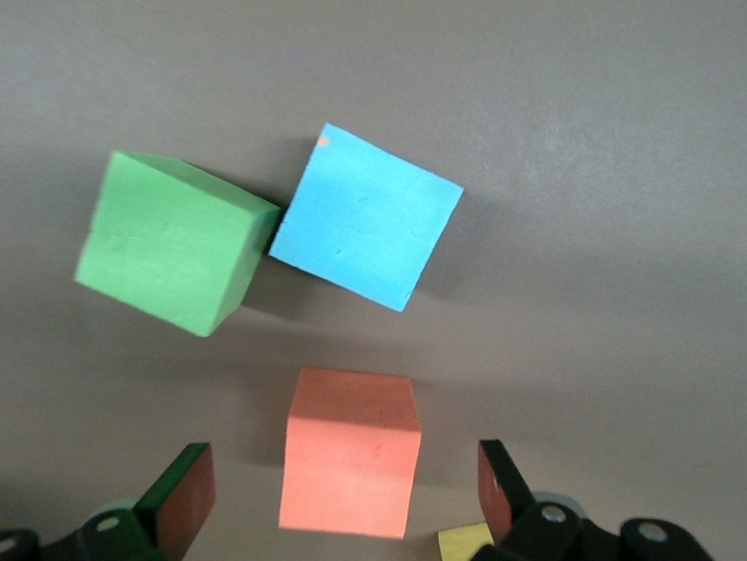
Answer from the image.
Input: If the camera were pointing due south, would the orange block at pixel (354,427) be east or west of the green block at pixel (177,242)?
Output: West.
Input: If you subtract the horizontal image position of the dimpled blue block at pixel (367,216) from that of the green block at pixel (177,242), measured from the left edge, is the result positive?
Output: No.
Input: Pulling a blind down over this picture from the top, which disappears first: the orange block at pixel (354,427) or the dimpled blue block at pixel (367,216)?
Output: The dimpled blue block.
